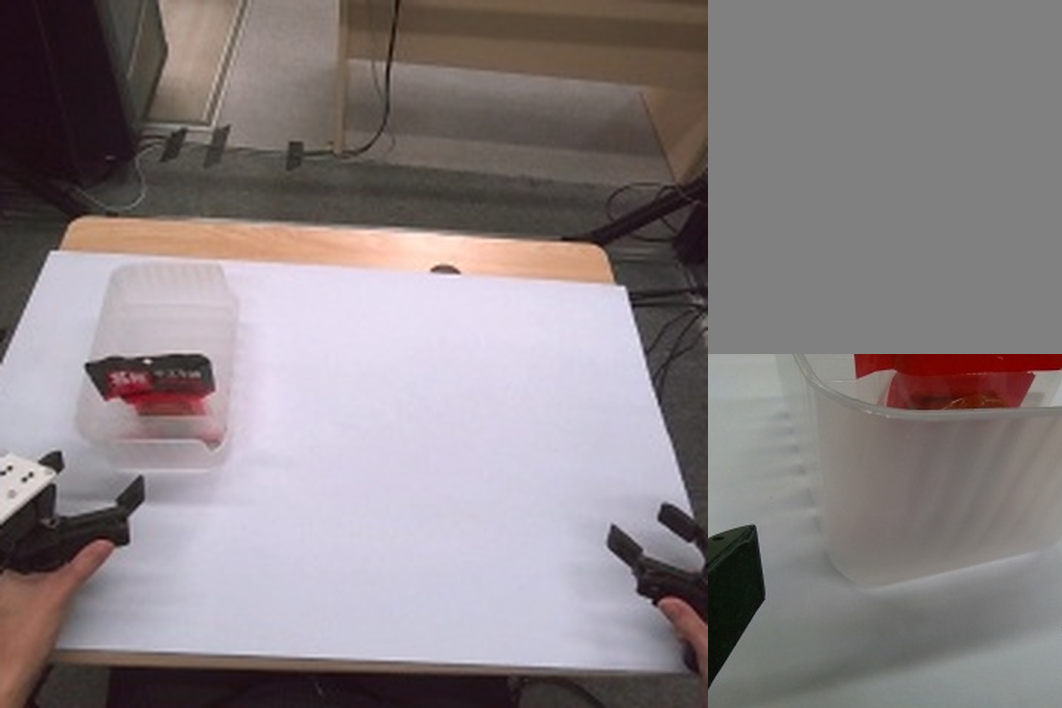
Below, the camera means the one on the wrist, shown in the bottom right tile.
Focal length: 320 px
Which of point (742, 502) or point (987, 499) is the shorter distance from the camera? -> Point (987, 499).
I'm wondering how far the red packet at (957, 376) is from point (991, 558). (Unit: cm) -> About 8.9 cm.
camera to the red packet at (957, 376) distance pls
(Unit: cm) -> About 12.9 cm.
Which is closest to the camera between point (991, 558) and point (998, 422)? -> Point (998, 422).
Of the two, point (853, 530) and point (897, 602), which one is farther back? -> Point (897, 602).
Could you estimate how far point (896, 581) is from the camera? (Unit: cm) -> About 15.4 cm.
